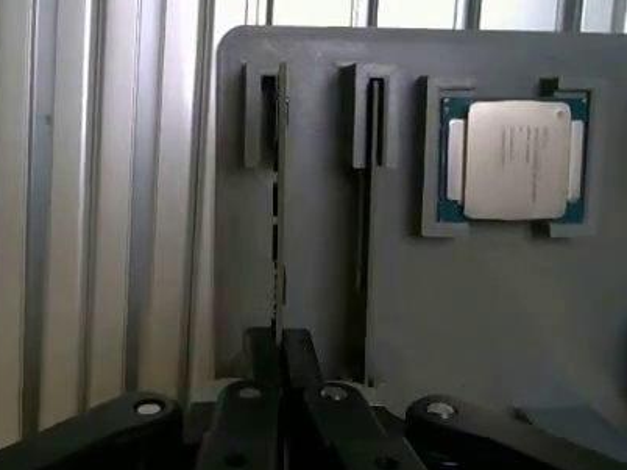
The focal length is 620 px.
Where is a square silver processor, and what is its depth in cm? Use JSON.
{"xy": [517, 147], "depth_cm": 21.3}
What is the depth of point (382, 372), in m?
0.23
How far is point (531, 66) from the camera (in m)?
0.23
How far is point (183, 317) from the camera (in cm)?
23.7
